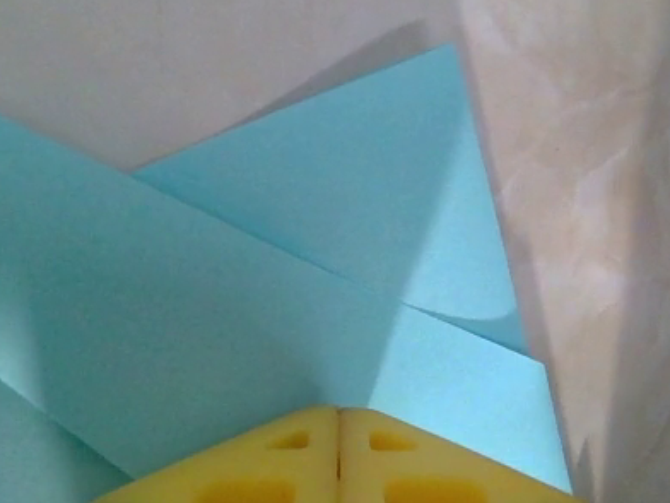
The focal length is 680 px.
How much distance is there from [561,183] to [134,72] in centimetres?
8.4

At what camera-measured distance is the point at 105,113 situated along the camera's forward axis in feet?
0.249

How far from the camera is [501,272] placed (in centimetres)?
11.9

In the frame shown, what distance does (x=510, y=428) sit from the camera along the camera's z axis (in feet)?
0.401

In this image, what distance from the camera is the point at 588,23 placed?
129 mm

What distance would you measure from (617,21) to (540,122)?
34 millimetres

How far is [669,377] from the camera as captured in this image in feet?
0.516

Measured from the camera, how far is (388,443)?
84 millimetres

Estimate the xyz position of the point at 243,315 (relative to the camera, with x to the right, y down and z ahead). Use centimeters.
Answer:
(-1.2, 0.8, 8.8)

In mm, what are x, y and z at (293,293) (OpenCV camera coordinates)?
(-6, 5, 92)

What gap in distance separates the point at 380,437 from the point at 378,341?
20mm

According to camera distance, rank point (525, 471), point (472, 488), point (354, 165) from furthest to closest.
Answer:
point (525, 471) → point (354, 165) → point (472, 488)

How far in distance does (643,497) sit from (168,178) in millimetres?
132

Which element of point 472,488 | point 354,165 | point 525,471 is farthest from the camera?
point 525,471

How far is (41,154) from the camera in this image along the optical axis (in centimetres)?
7.1

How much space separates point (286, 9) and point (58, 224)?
4.1cm

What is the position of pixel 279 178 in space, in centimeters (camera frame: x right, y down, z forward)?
(-0.7, -1.0, 9.0)

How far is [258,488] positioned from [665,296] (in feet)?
0.382

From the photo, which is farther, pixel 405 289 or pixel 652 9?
pixel 652 9

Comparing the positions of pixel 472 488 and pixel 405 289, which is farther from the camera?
pixel 405 289

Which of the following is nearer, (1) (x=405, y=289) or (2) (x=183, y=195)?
(2) (x=183, y=195)

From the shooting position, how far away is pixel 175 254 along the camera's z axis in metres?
0.081

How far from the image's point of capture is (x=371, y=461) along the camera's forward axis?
3.03 inches
